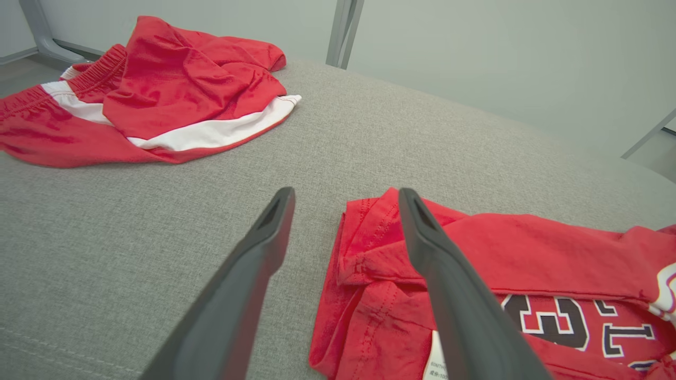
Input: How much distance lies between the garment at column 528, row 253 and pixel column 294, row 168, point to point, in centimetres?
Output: The distance is about 20.7 centimetres.
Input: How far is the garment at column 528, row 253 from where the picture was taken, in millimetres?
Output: The garment at column 528, row 253 sits about 203 millimetres away.
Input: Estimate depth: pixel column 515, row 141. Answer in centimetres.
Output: About 37.5 centimetres.
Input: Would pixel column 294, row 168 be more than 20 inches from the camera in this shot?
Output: No.
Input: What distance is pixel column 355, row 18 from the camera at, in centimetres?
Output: The depth is 64.3 centimetres.
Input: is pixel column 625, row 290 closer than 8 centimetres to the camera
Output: No.
